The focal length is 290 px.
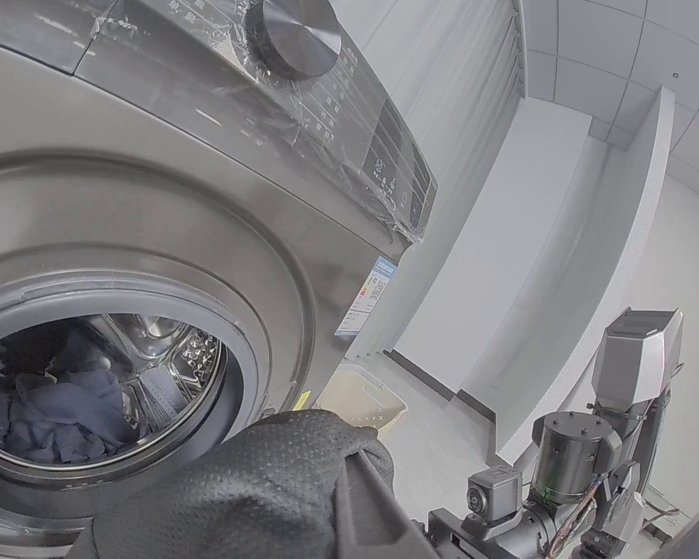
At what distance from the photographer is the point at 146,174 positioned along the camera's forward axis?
0.395 feet

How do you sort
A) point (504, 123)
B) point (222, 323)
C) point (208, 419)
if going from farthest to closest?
point (504, 123) → point (208, 419) → point (222, 323)

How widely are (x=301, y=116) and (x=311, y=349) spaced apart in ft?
0.829

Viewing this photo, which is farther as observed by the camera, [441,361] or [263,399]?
[441,361]

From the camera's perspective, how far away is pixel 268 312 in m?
0.251

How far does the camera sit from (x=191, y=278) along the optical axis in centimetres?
17.7

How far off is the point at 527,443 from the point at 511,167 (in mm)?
2218

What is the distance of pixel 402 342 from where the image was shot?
260.3 centimetres

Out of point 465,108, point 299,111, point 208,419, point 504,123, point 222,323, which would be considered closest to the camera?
point 299,111

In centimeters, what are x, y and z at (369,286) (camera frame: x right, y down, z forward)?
(2.5, 0.8, 35.6)

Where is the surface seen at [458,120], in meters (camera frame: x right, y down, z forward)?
(0.670, -0.950, 1.548)

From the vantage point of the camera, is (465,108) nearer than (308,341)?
No

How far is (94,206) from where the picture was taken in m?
0.109

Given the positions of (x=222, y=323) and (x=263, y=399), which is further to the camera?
(x=263, y=399)

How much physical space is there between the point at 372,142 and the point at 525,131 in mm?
2944

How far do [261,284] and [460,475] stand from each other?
1.605m

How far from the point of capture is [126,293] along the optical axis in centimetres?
13.8

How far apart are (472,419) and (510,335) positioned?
79.4 centimetres

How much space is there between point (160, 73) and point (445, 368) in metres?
2.693

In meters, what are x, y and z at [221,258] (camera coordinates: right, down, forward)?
(-0.089, -0.015, 0.187)

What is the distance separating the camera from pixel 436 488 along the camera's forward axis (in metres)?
1.080

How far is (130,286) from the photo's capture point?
0.140 m

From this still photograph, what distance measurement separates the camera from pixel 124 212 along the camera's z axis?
0.123m
